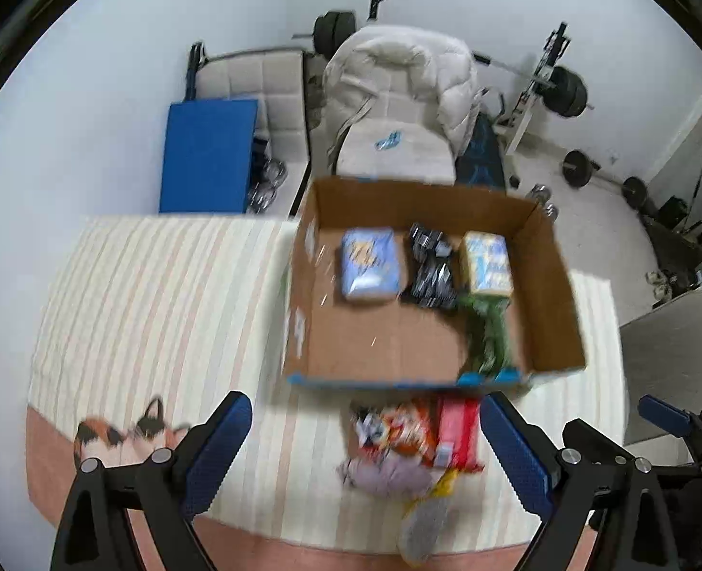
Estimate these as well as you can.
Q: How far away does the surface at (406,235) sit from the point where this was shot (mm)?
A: 420 millimetres
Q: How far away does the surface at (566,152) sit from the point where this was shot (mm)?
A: 1555 millimetres
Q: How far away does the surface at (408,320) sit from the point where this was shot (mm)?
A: 366 millimetres
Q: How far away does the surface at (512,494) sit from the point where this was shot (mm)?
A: 263 millimetres
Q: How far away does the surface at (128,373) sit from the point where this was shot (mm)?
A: 322 millimetres
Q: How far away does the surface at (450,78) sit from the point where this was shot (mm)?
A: 805 millimetres
